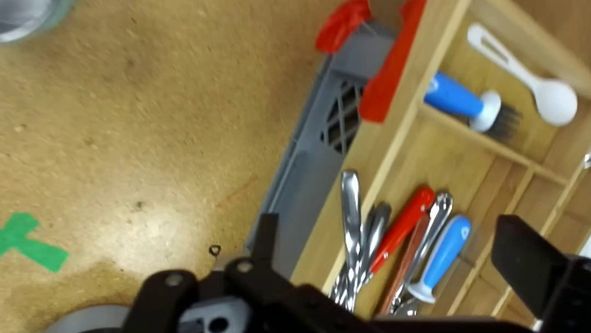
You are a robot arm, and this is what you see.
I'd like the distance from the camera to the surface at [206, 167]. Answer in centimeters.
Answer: 38.6 cm
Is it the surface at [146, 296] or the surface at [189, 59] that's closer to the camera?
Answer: the surface at [146, 296]
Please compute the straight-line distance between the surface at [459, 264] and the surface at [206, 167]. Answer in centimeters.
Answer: 25.2 cm
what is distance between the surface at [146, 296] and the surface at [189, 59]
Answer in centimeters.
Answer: 28.1 cm
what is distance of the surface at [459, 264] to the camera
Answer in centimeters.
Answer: 35.4 cm
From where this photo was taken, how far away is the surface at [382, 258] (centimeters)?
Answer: 31.3 cm
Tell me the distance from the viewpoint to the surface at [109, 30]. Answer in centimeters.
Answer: 32.0 cm
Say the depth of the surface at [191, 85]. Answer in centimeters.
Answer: 35.7 cm
